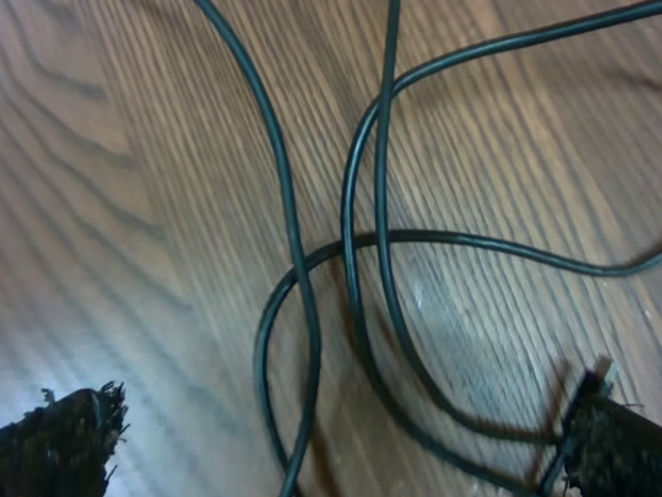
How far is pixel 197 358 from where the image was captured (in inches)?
7.09

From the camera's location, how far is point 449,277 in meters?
0.181

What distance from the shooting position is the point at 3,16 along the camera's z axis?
197 millimetres

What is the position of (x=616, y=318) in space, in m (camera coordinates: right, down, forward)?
(0.111, 0.027, 0.178)

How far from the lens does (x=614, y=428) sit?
8.1cm

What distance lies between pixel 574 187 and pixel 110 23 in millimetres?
201

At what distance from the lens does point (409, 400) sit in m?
0.177

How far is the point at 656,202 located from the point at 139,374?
0.701ft

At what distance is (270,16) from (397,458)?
183 mm

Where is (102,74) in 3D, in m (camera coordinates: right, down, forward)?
(-0.093, -0.071, 0.193)

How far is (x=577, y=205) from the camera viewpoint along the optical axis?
0.184m

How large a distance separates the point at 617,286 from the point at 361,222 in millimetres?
104

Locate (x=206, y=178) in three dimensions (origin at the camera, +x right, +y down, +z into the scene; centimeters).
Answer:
(-4.9, -2.8, 18.7)

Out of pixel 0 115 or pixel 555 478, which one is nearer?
pixel 555 478

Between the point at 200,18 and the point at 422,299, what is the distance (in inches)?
5.77

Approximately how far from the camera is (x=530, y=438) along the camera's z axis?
174mm

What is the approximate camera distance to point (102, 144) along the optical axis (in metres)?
0.190

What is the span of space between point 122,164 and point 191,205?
0.107 feet

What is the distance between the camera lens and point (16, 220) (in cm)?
18.7
